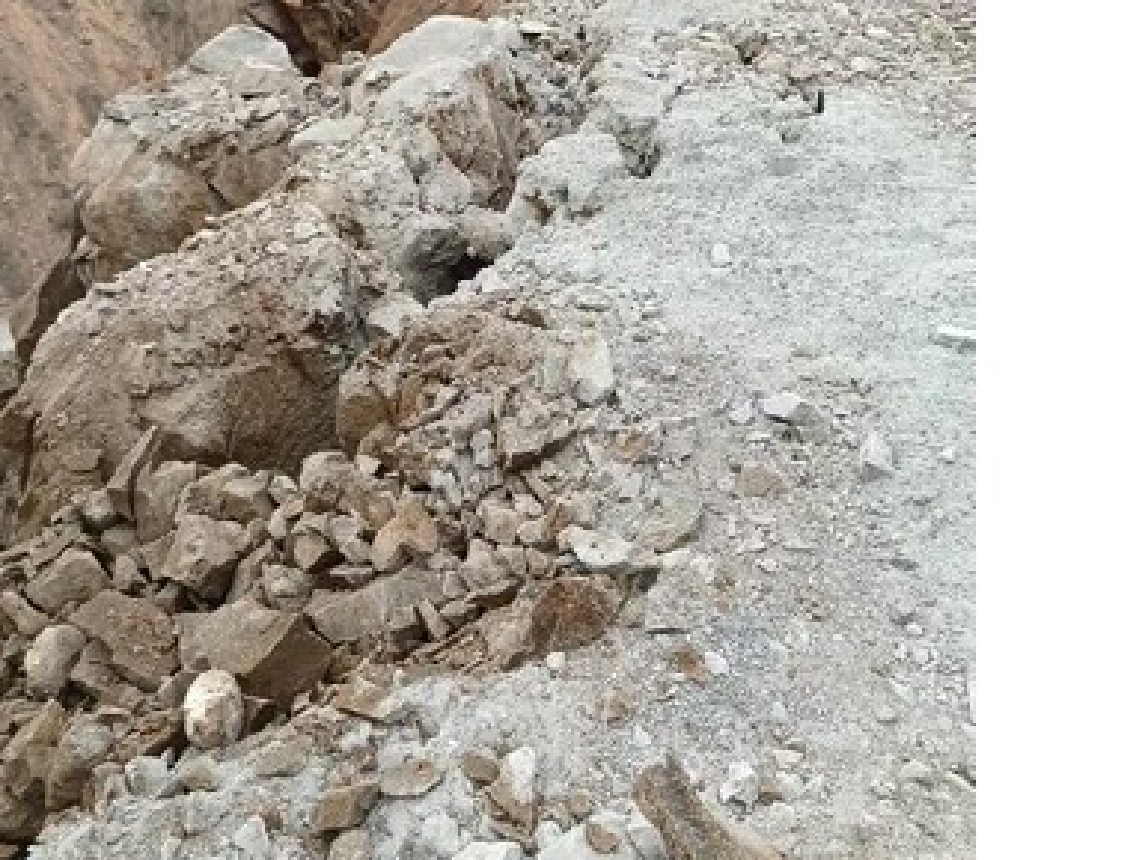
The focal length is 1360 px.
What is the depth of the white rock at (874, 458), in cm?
409.0
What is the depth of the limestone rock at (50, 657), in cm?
454.3
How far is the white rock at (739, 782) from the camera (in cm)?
316.5
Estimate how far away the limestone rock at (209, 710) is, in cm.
376.6
